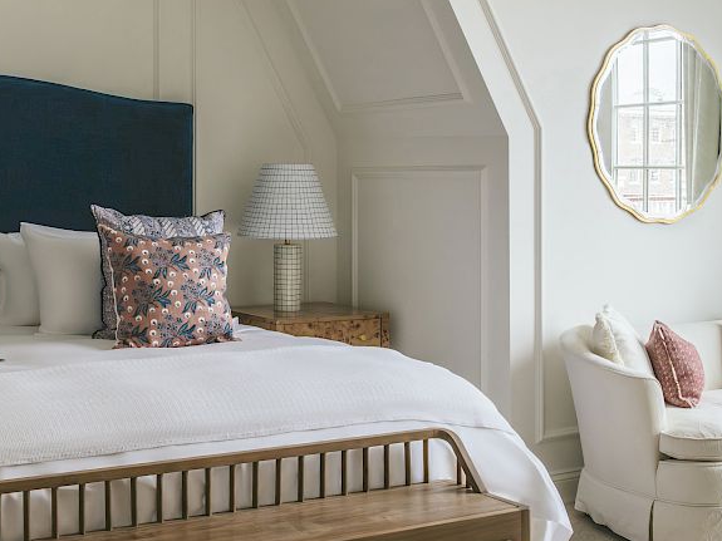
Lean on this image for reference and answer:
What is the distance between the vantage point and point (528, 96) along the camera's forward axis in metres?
4.43

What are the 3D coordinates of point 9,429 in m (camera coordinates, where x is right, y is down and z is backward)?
(-0.77, 0.35, -2.68)

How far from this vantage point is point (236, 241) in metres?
5.17

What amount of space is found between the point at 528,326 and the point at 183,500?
6.56ft

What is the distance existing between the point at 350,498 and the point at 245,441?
288 millimetres

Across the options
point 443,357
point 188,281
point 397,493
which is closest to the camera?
point 397,493

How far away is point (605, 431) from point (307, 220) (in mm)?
1470

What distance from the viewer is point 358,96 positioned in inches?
198

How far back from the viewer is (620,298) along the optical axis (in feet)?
15.5

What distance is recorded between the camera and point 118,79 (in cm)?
485

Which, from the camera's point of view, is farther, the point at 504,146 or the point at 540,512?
the point at 504,146

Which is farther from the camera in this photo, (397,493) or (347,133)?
(347,133)

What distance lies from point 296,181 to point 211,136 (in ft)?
1.51

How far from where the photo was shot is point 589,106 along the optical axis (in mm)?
4603

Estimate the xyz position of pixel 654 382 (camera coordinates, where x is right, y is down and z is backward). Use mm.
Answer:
(939, 357, -3876)

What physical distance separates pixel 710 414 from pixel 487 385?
878 millimetres

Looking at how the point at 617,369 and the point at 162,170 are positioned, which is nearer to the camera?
the point at 617,369

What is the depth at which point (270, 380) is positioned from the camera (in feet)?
10.2

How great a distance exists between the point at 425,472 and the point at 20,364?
121cm

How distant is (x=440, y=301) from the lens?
4748 mm

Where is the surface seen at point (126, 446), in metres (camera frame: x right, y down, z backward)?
(-0.53, 0.40, -2.77)

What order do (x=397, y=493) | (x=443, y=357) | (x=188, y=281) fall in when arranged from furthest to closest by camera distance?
1. (x=443, y=357)
2. (x=188, y=281)
3. (x=397, y=493)

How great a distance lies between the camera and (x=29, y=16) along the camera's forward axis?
464 centimetres
